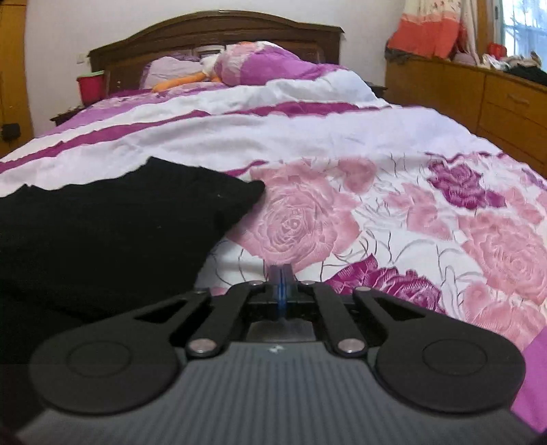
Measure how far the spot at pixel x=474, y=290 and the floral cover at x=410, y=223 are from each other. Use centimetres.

8.1

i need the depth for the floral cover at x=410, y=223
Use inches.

7.7

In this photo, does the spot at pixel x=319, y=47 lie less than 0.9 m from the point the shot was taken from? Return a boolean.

False

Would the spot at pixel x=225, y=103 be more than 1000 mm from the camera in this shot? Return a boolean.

False

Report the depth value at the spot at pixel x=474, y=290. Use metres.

0.133

